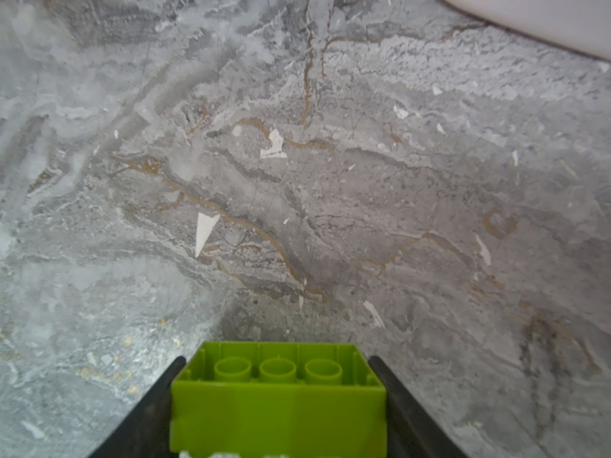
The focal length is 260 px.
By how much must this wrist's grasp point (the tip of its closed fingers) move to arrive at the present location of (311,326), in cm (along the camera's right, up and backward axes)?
(1.4, 0.8, -2.0)

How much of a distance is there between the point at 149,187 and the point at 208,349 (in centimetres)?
7.3

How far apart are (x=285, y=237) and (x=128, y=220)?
0.073 m

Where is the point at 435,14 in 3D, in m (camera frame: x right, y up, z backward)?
(0.061, 0.096, -0.128)

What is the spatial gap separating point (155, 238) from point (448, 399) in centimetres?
14.4

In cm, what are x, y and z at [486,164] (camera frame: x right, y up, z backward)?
(8.0, 2.7, -12.5)

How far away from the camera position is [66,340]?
105 millimetres

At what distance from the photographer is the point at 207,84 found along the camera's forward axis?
117 mm

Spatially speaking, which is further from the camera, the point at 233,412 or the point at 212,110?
the point at 212,110

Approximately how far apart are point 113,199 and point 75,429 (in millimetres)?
97

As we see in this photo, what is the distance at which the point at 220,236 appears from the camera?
0.113 meters

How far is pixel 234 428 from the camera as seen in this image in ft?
0.238

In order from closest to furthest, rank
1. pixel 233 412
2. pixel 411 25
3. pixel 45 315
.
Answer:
pixel 233 412 < pixel 45 315 < pixel 411 25

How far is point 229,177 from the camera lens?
0.115 metres

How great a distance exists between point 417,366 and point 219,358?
3.30 inches

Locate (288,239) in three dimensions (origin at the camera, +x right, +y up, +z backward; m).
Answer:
(-0.009, -0.004, -0.116)

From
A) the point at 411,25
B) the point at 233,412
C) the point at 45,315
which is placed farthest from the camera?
the point at 411,25

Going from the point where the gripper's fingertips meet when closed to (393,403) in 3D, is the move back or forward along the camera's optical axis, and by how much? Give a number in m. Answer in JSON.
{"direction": "back", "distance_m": 0.019}

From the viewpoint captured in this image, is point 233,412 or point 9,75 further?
point 9,75

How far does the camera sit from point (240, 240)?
0.114 m

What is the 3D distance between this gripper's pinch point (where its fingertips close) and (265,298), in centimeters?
2.8

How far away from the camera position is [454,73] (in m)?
0.127

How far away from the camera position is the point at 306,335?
0.373ft

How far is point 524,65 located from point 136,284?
202mm

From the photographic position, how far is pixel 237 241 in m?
0.114

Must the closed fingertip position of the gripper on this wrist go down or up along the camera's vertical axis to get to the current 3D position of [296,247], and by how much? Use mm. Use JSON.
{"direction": "up", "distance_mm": 41}
